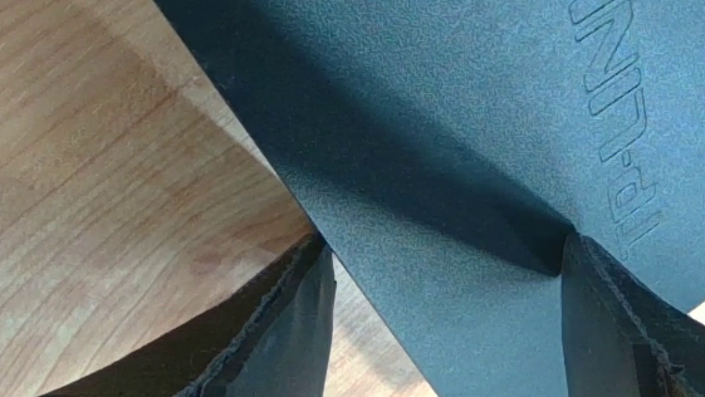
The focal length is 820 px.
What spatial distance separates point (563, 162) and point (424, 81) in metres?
0.036

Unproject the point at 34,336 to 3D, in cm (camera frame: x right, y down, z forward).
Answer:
(-5.0, 2.2, 13.7)

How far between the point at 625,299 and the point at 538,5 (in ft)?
0.133

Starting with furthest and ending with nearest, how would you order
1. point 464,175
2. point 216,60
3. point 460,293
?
1. point 460,293
2. point 464,175
3. point 216,60

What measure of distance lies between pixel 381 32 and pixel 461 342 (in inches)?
2.88

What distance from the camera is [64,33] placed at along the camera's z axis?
0.348 ft

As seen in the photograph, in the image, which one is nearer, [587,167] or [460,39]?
[460,39]

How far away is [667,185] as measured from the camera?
5.74 inches

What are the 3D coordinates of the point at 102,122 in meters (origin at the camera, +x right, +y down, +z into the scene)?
(-0.034, -0.011, 0.117)

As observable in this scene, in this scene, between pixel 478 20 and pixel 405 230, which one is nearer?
pixel 478 20

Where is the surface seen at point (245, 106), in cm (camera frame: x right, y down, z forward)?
(-1.2, -1.1, 9.4)

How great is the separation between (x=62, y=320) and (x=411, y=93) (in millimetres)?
71

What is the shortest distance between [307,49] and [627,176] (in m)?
0.071

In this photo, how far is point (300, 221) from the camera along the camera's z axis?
0.147 m

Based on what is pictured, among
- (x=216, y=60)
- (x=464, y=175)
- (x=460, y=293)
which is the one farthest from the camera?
(x=460, y=293)

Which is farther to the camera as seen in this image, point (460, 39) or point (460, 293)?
point (460, 293)

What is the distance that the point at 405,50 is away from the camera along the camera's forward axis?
99mm

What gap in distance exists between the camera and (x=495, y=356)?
158 mm

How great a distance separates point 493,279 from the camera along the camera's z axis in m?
0.140

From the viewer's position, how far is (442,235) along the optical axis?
0.414 feet

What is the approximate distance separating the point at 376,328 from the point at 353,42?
3.77 inches

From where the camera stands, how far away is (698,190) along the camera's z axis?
0.501ft

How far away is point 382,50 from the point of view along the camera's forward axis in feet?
0.320
